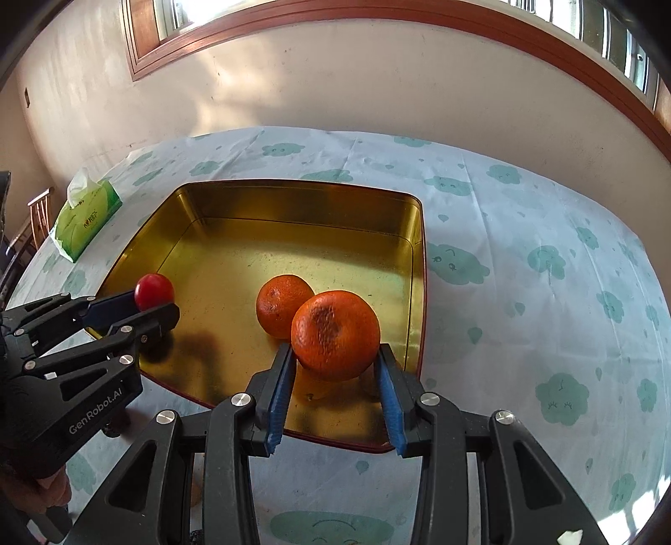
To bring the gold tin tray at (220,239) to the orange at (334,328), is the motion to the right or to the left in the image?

Right

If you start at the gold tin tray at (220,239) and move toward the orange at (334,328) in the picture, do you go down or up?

Down

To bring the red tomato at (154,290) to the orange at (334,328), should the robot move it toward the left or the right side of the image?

Right

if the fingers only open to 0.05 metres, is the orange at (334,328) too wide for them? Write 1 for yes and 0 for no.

0

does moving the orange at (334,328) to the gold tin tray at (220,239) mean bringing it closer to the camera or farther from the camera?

Farther

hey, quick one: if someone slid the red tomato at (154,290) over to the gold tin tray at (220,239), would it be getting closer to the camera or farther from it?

Farther

